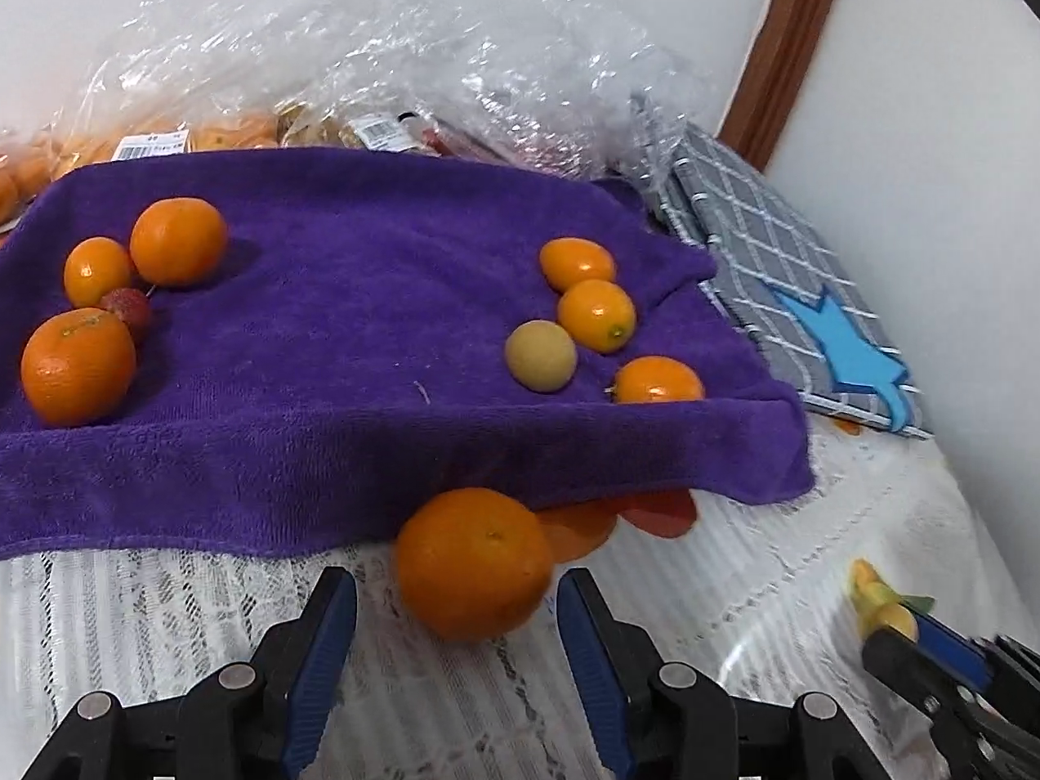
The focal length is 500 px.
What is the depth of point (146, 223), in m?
0.161
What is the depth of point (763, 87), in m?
0.419
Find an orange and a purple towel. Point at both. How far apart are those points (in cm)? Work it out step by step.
Orange: pixel (475, 561), depth: about 11.4 cm
Purple towel: pixel (331, 383), depth: about 17.0 cm
Offset across the image: about 6.8 cm
Depth offset = 17.0 - 11.4 = 5.6 cm
Distance = sqrt(offset across the image^2 + depth offset^2) = sqrt(6.8^2 + 5.6^2) = 8.8 cm
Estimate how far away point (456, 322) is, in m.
0.208
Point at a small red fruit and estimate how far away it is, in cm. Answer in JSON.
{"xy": [127, 302], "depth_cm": 15.0}
